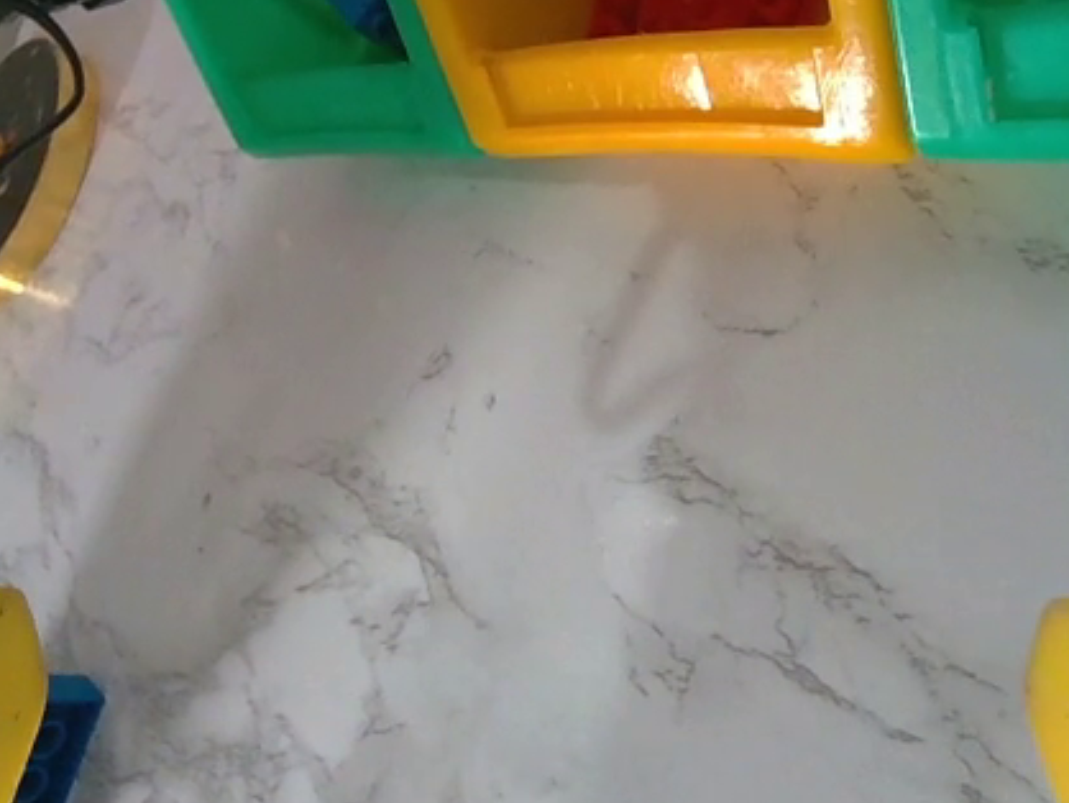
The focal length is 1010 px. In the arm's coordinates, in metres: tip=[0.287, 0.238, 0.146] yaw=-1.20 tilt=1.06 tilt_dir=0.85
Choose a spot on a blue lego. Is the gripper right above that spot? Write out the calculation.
Blue lego: pixel (72, 696)
Where the gripper would land: (990, 696)
Error right in the image: about -0.305 m
Error up in the image: about 0.006 m
Image right, in the arm's axes = (cos(yaw), sin(yaw)) = (cos(-1.20), sin(-1.20)) = (0.362, -0.932)
Image up, in the arm's axes = (-sin(yaw), cos(yaw)) = (0.932, 0.362)
Move = error right * image right + error up * image up = -0.305 * (0.362, -0.932) + 0.006 * (0.932, 0.362) = (-0.105, 0.286) m
New position = tip + move = (0.287, 0.238) + (-0.105, 0.286) = (0.182, 0.524) m
Distance to move = sqrt((-0.105)^2 + 0.286^2) = 0.305 m
Lined up (within 0.02 m)? 0.305 >= 0.02, so no
